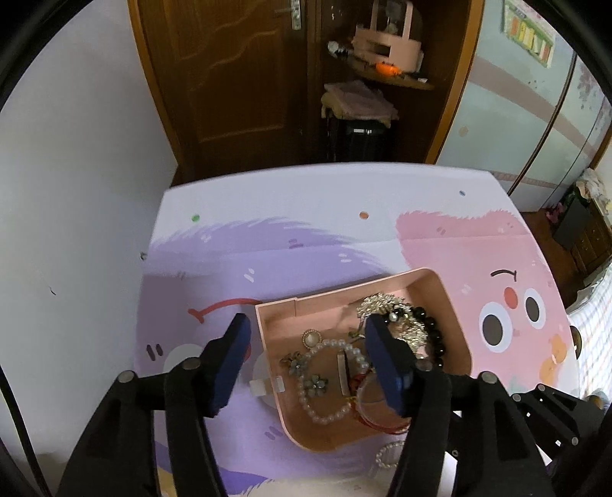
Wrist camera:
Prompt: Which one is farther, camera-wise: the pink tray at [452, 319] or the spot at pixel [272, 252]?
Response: spot at pixel [272, 252]

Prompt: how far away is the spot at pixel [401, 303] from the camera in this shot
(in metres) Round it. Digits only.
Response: 0.22

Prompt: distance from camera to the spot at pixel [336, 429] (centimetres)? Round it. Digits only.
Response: 17

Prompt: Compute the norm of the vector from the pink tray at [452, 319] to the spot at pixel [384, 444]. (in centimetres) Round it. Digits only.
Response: 14

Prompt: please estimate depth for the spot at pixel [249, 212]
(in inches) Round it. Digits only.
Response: 12

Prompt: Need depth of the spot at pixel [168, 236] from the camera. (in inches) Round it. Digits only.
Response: 11

